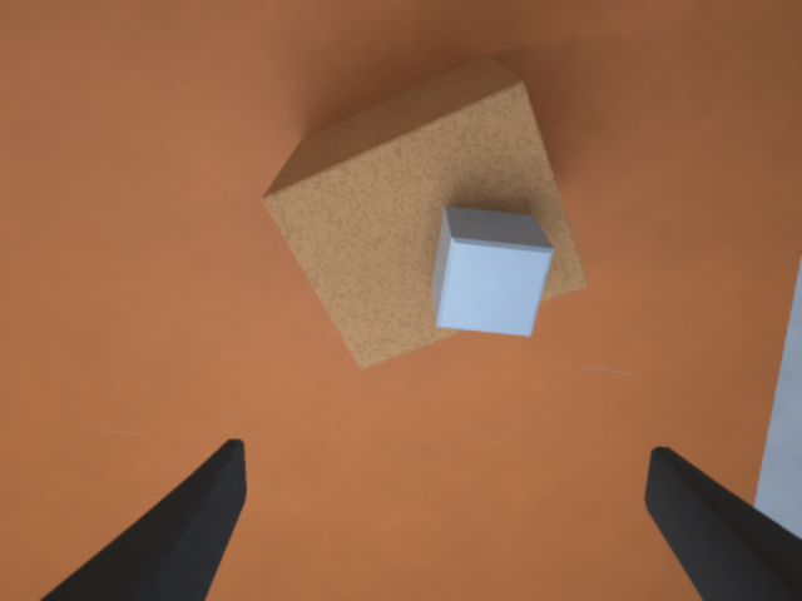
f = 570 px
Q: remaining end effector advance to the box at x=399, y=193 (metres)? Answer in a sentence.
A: The remaining forward travel before the fingers are even with the box at x=399, y=193 is 0.091m.
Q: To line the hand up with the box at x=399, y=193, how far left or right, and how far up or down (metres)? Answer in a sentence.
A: Before approaching the box at x=399, y=193, the arm must first move 0.011m to the left and 0.053m up.
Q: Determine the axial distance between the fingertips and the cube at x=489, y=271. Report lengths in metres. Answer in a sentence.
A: In the gripper's forward direction, the gap from the tips to the cube at x=489, y=271 measures 0.063m.
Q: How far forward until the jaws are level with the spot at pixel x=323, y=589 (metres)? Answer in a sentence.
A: For the fingertips to be even with the spot at pixel x=323, y=589, the arm must advance 0.258m.
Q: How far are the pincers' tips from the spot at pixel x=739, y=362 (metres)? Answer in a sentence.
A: Right now, the spot at pixel x=739, y=362 is 0.293m from the gripper tips.
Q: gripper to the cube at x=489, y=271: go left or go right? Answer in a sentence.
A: From the hand's current position, the cube at x=489, y=271 is to the right.
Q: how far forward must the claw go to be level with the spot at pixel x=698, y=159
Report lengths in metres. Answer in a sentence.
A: The fingertips would come level with the spot at pixel x=698, y=159 after a forward move of 0.185m.
